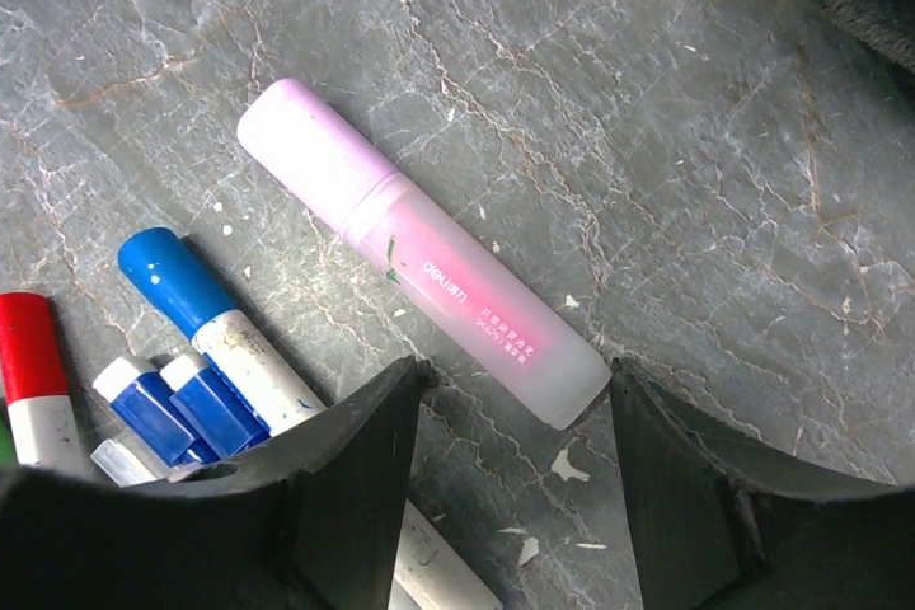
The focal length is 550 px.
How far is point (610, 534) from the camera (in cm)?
15.2
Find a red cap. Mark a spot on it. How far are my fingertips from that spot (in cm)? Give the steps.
Where the fingertips would meet: pixel (513, 368), depth ≈ 15.0 cm
Red cap: pixel (33, 378), depth ≈ 14.4 cm
Ahead = object depth - fingertip depth = 14.4 - 15.0 = -0.6 cm
Right of the fingertips ≈ -12.7 cm
Down from the fingertips ≈ 0.2 cm
Total distance = √(ahead² + right² + down²) = √((-0.6)² + (-12.7)² + 0.2²) = 12.7 cm
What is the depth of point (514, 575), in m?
0.151
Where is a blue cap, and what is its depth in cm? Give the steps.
Location: (160, 266)
Edges: (133, 236), (209, 320)
Span in the image = √((209 - 133)² + (320 - 236)²) = 113 px
Actual span ≈ 3.0 cm
Distance = focal length · actual span / span in the image = 550 · 3.0 / 113 = 14.6 cm
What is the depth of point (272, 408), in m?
0.140
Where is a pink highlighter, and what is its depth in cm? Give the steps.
Location: (295, 136)
Edges: (256, 99), (588, 403)
Span in the image = √((588 - 256)² + (403 - 99)²) = 450 px
Actual span ≈ 11.8 cm
Distance = focal length · actual span / span in the image = 550 · 11.8 / 450 = 14.4 cm
